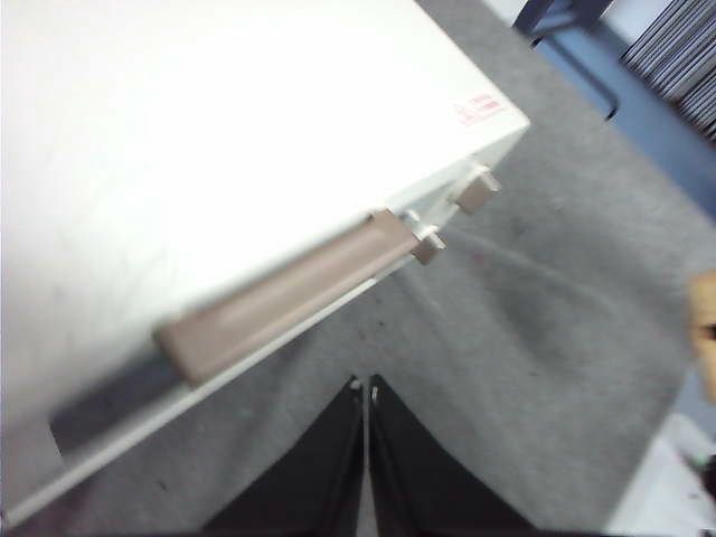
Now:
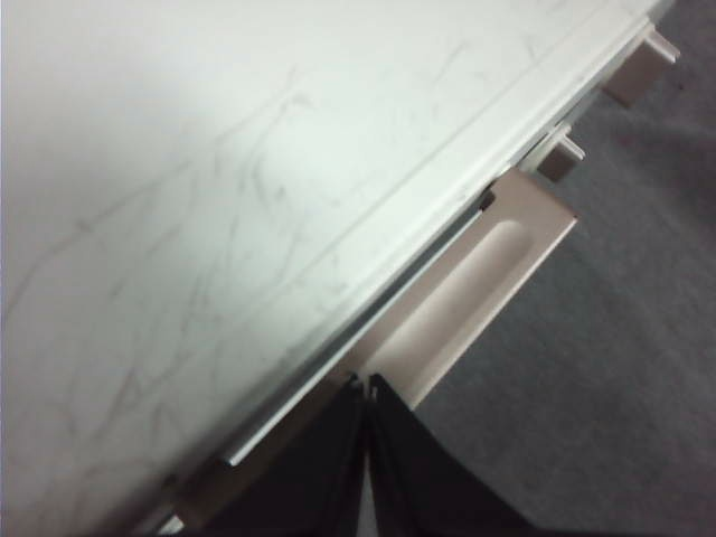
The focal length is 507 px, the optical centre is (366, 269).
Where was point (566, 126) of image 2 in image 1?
[434, 226]
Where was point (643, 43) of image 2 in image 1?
[479, 177]
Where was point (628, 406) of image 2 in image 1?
[458, 445]
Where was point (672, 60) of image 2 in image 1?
[496, 191]
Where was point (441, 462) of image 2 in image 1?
on the gripper
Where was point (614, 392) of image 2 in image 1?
[449, 432]
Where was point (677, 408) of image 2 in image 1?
[493, 453]
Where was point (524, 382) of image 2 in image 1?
hidden
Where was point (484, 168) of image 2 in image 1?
[378, 205]
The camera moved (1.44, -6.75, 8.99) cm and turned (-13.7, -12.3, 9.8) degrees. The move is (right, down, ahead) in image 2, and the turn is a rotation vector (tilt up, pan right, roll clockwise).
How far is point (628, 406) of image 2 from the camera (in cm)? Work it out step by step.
In image 1: (458, 445)
Lens distortion: small
Corrected for the turn = (458, 445) rotated by (13.7, 12.3, -9.8) degrees = (589, 297)
Parallax in y = 297 - 406 = -109 px
Pixels from centre = 297 - 269 = 28 px
Depth = (focal length × move down - pixels from centre × move ahead) / parallax = (507 × (-6.75) - 28 × 8.99) / (-109) = (-3422.25 - 251.72) / (-109) = -3673.97 / (-109) = 33.7 cm
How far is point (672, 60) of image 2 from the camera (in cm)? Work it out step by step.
In image 1: (496, 191)
Lens distortion: small
Corrected for the turn = (496, 191) rotated by (13.7, 12.3, -9.8) degrees = (607, 11)
Parallax in x = 607 - 672 = -65 px
Pixels from centre = 607 - 366 = 241 px
Depth = (focal length × move right - pixels from centre × move ahead) / parallax = (507 × 1.44 - 241 × 8.99) / (-65) = (730.08 - 2166.59) / (-65) = -1436.51 / (-65) = 22.1 cm
